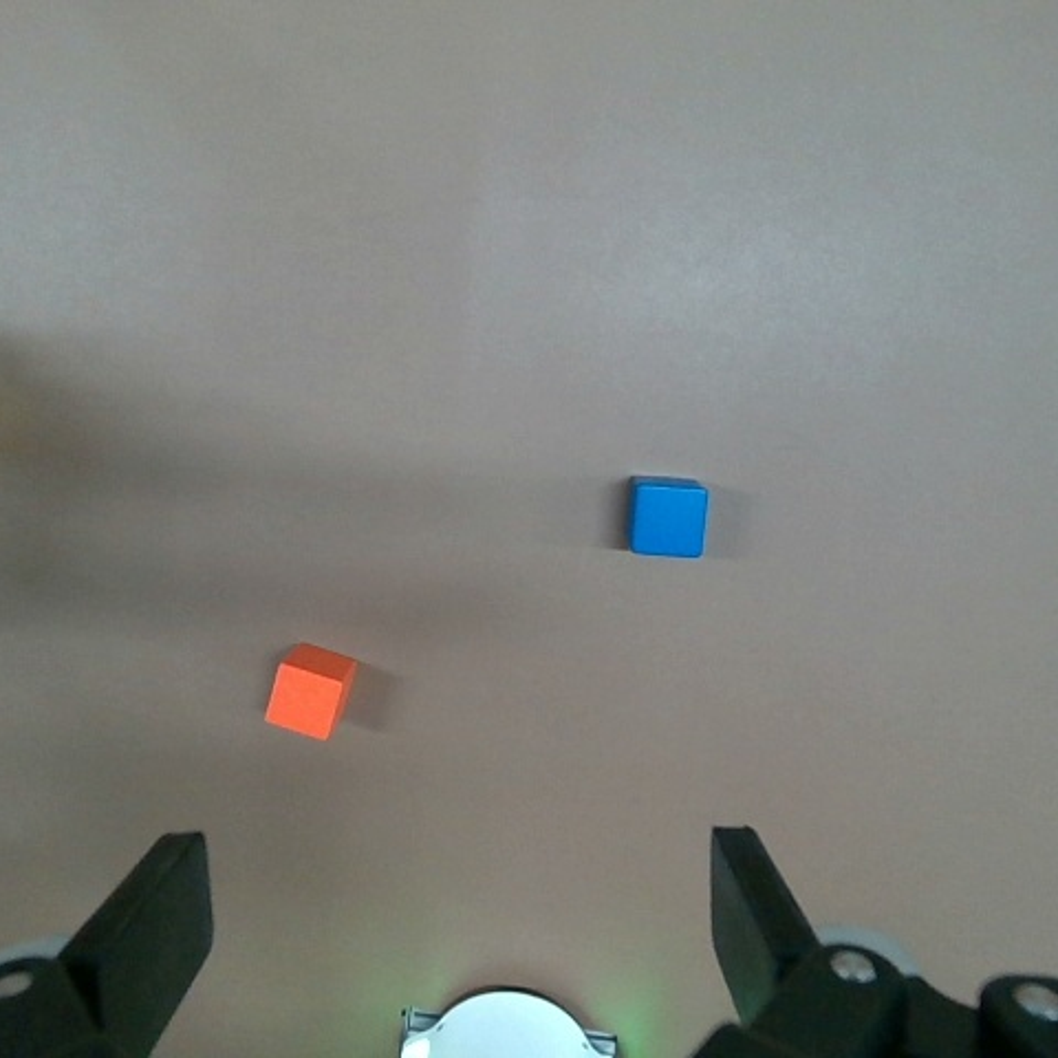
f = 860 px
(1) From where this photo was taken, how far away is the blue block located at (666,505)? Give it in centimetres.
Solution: About 59.1 centimetres.
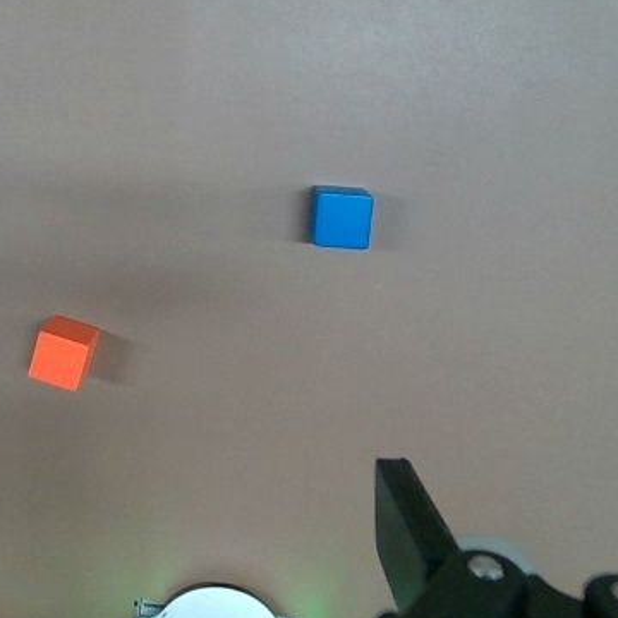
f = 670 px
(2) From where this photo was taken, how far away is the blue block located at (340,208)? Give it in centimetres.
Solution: About 59.1 centimetres.
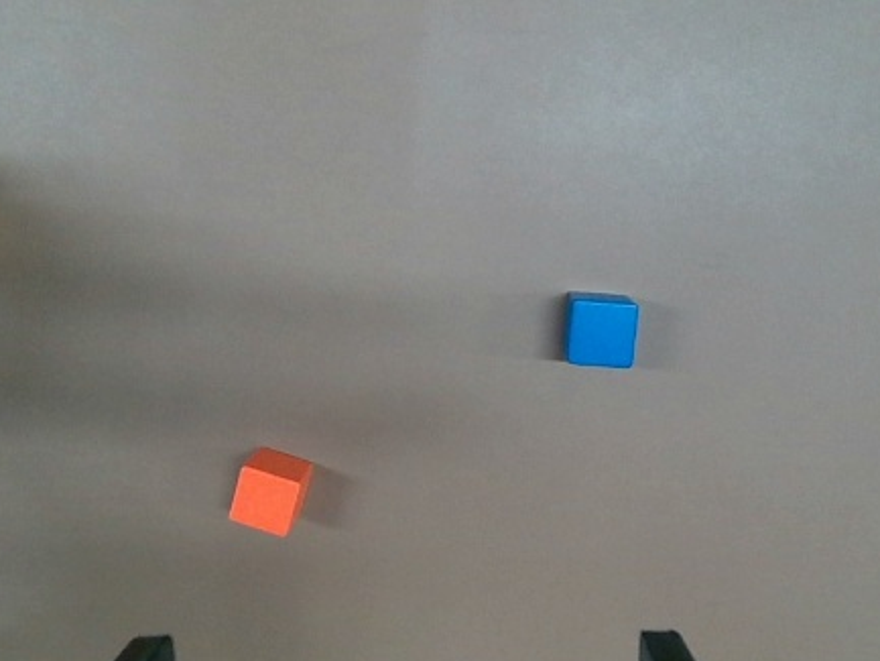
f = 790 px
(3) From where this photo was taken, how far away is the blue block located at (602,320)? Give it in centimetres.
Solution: About 58.7 centimetres.
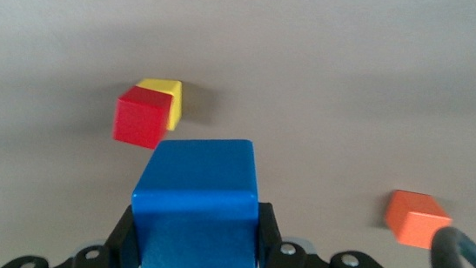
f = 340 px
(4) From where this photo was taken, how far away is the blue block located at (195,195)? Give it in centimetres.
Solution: About 13.0 centimetres.
